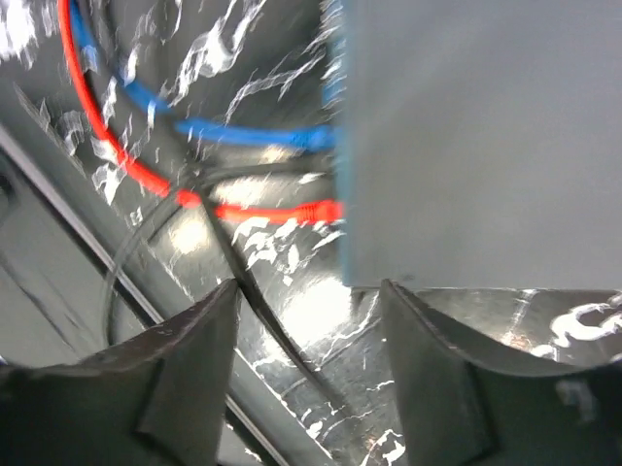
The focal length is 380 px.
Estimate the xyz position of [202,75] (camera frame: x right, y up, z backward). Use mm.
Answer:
(-75, 109, -254)

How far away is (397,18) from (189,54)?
0.143 metres

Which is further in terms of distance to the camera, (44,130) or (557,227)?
(44,130)

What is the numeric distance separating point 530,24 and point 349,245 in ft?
0.447

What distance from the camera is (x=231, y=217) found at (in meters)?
0.261

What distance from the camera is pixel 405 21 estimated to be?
18.7 centimetres

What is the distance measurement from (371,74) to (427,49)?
2.9 centimetres

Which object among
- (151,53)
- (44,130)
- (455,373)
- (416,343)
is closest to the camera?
(455,373)

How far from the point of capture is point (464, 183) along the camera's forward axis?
191 mm

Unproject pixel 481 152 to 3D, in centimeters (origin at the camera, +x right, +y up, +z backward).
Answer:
(8.3, 4.2, -18.8)

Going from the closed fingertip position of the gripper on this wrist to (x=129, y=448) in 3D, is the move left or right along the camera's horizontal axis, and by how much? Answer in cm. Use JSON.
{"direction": "left", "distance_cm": 2.9}

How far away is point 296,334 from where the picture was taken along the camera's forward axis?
261mm

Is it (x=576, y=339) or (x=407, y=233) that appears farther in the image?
(x=576, y=339)

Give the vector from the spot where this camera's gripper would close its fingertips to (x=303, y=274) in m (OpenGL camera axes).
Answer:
(-0.006, -0.005, -0.106)

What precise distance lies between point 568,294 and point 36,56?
39.6 centimetres

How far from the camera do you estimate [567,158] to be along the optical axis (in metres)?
0.181

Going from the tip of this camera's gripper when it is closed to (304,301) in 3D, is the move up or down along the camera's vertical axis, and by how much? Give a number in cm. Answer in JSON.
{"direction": "down", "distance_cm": 2.4}

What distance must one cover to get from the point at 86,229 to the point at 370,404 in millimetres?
243

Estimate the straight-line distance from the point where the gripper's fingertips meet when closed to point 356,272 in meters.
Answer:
0.061

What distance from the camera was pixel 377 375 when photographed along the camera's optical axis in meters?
0.254

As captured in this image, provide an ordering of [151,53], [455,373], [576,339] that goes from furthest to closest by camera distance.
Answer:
1. [151,53]
2. [576,339]
3. [455,373]

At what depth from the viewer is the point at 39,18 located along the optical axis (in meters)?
0.272

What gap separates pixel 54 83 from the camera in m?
0.275

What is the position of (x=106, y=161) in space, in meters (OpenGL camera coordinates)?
(-0.151, 0.055, -0.274)

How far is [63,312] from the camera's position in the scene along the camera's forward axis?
0.291 metres

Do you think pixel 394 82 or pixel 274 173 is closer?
pixel 394 82

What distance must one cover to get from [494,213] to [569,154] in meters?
0.043
